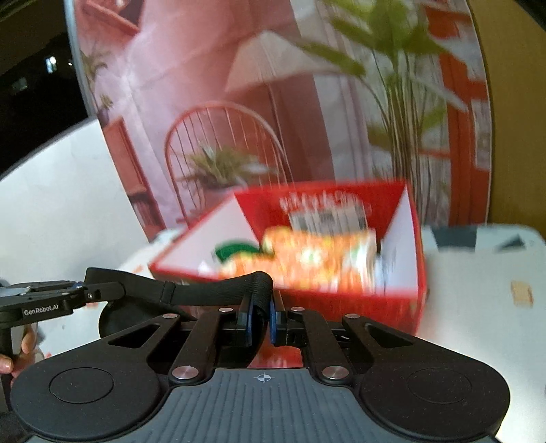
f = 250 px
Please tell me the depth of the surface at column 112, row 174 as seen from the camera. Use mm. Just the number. 1079
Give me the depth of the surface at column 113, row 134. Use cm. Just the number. 82.2
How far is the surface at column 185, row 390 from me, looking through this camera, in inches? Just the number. 2.0
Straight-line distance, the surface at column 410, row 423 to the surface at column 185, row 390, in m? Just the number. 0.050
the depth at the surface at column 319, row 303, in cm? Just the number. 20.2
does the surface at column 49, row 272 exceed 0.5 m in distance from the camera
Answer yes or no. Yes
